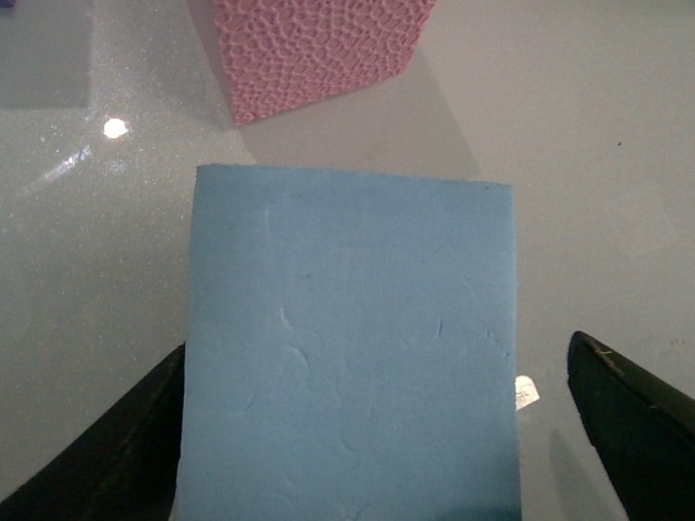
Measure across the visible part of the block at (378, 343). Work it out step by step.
Physical size ≈ 5.4 cm
Opposite edges: (188, 343), (514, 343)
Size in pixels = 514 - 188 = 326 px
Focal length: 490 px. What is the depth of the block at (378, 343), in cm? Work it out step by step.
Depth = focal length · physical size / size in pixels = 490 · 5.4 / 326 = 8.1 cm
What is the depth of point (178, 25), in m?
0.164
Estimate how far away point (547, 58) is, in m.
0.175
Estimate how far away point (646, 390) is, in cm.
8.0
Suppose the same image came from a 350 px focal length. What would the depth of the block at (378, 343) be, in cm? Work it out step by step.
Depth = focal length · physical size / size in pixels = 350 · 5.4 / 326 = 5.8 cm
